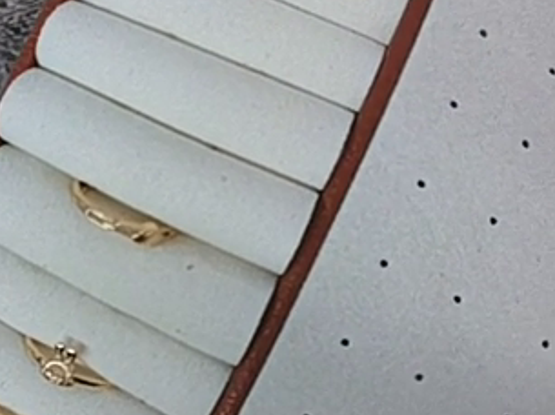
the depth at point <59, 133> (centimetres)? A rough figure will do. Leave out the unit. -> 10
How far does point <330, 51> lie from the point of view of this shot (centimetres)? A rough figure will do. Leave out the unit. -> 10
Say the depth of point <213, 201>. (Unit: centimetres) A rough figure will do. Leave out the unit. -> 10
